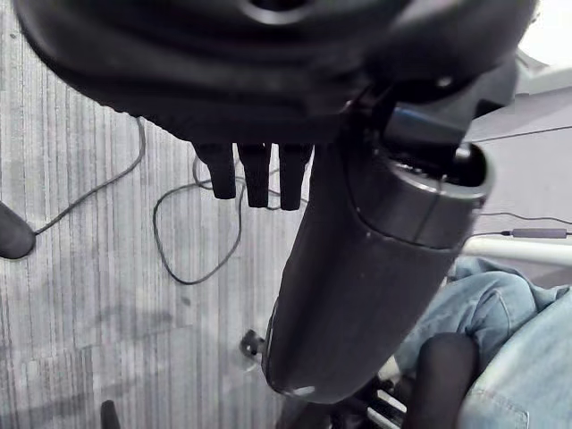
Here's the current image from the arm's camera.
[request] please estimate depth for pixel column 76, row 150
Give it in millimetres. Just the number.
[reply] 534
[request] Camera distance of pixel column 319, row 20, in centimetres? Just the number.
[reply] 4.0
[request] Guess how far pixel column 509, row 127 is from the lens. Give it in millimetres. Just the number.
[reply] 1196
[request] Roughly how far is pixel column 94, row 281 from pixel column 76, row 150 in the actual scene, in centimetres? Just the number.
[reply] 26.5
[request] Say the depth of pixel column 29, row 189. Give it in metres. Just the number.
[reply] 0.494
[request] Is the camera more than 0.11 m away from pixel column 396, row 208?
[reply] No.
